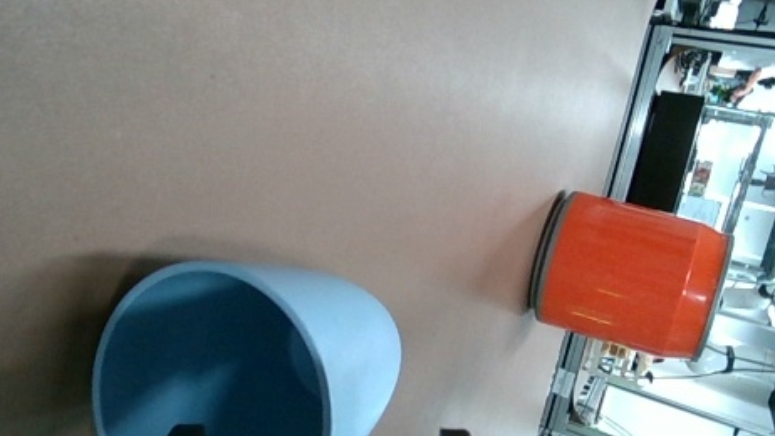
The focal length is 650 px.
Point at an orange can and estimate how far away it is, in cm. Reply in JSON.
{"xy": [631, 275], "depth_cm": 75.0}
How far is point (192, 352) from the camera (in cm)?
22.0
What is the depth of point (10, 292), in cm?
15.8
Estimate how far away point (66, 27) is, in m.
0.154
